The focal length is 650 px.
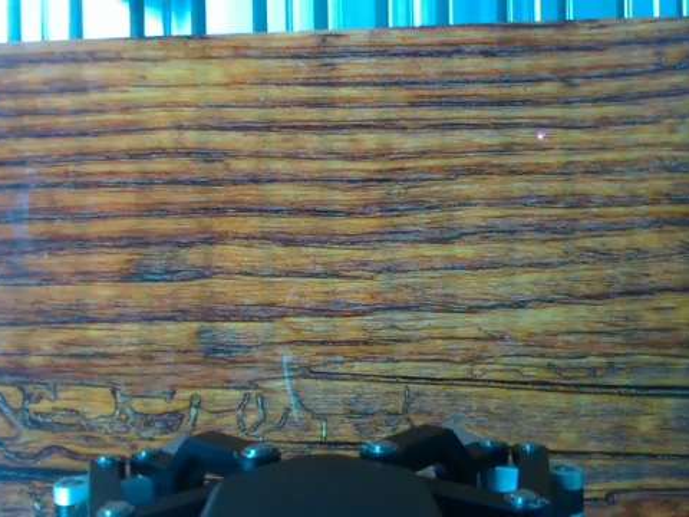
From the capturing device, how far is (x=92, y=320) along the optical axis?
1.359 feet

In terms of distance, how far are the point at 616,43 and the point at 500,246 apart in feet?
0.501

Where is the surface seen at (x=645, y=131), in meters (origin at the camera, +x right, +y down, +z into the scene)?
(0.197, -0.083, 0.429)

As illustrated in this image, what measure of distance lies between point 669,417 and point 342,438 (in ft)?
0.701

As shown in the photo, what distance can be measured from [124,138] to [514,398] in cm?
30.4

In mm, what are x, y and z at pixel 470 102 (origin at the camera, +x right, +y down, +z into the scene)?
(82, -102, 425)

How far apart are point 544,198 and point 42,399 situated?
1.144 ft

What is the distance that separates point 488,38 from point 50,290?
0.327 meters

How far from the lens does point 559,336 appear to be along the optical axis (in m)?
0.427

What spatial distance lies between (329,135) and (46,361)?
23.2 centimetres

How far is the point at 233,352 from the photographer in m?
0.418

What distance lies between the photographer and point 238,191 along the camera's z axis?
41.8 centimetres

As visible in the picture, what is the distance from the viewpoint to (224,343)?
0.418 metres

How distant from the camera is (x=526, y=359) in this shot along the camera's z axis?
42.7 centimetres

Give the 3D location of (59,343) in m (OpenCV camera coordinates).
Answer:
(-0.182, 0.055, 0.414)

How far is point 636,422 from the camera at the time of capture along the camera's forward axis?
0.429 m

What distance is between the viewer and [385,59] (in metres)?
0.422

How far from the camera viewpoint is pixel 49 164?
414 mm
